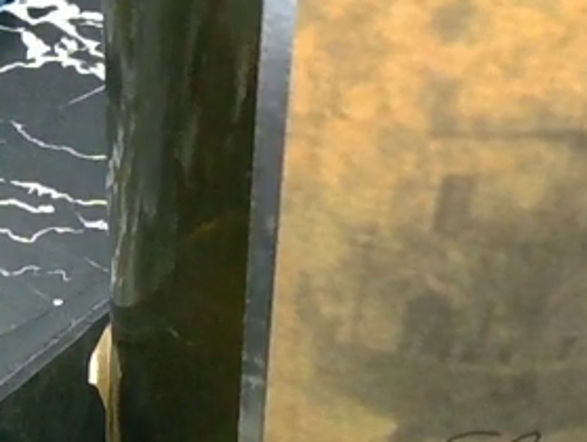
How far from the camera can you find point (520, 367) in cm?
6.6

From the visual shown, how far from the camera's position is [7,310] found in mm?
340

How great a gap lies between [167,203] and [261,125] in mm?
15

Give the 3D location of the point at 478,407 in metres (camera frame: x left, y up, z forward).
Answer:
(-0.016, -0.016, 0.068)

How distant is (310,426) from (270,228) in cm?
1.9

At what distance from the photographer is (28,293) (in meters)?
0.35

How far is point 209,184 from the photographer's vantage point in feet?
0.22

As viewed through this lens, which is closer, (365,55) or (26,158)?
(365,55)

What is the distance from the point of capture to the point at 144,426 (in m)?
0.09

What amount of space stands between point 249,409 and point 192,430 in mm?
10

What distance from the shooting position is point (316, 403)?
7.1 centimetres

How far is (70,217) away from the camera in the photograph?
0.37m

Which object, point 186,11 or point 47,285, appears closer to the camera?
point 186,11

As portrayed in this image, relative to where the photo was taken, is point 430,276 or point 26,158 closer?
point 430,276

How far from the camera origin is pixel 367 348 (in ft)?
0.22

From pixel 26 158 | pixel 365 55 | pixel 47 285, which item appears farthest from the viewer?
pixel 26 158

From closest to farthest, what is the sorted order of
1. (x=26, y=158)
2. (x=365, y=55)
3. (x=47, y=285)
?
(x=365, y=55)
(x=47, y=285)
(x=26, y=158)

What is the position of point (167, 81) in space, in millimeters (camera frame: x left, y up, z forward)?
(10, 11, 67)

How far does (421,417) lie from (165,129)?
0.03m

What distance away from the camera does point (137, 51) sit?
2.75 inches

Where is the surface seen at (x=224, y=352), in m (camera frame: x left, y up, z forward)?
(0.006, -0.012, 0.075)
